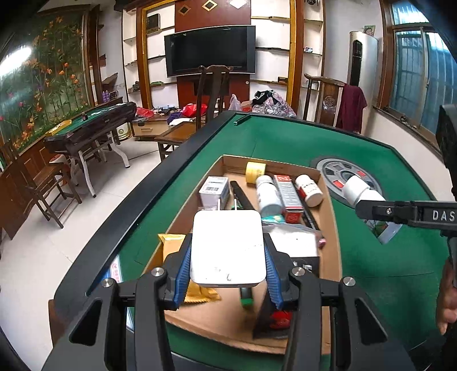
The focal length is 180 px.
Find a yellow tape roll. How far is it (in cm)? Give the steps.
Position in the image: (255, 171)
Edges: (253, 183), (256, 162)
Apparent span = √((256 − 253)² + (183 − 162)²) = 21 px
Real span ≈ 3.8 cm
Distance from the camera = focal length × real span ÷ apparent span = 180 × 3.8 ÷ 21 = 32.6 cm
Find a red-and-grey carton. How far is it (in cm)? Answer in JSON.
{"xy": [288, 197], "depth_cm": 25.4}
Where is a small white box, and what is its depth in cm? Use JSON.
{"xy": [214, 191], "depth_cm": 25.4}
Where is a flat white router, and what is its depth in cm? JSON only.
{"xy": [228, 247], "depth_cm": 9.9}
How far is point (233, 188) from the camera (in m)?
0.290
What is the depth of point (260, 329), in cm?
12.3
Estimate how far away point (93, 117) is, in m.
1.088
